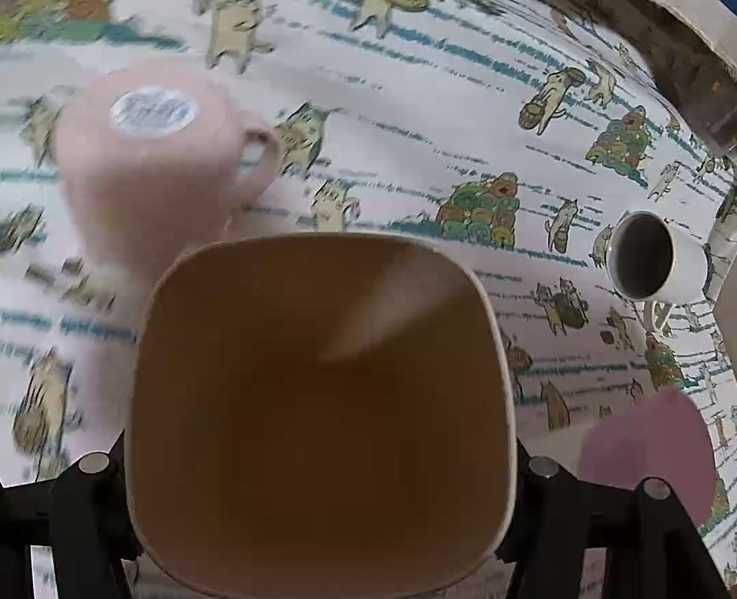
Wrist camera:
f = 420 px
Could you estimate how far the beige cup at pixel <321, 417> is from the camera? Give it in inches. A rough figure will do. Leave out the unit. 5
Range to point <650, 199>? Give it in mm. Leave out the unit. 343
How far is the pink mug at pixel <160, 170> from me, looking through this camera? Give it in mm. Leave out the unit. 133
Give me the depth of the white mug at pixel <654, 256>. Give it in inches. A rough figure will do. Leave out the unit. 13
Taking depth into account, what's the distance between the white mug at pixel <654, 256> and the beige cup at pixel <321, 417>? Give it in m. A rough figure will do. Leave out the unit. 0.36
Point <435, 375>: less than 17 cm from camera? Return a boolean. True
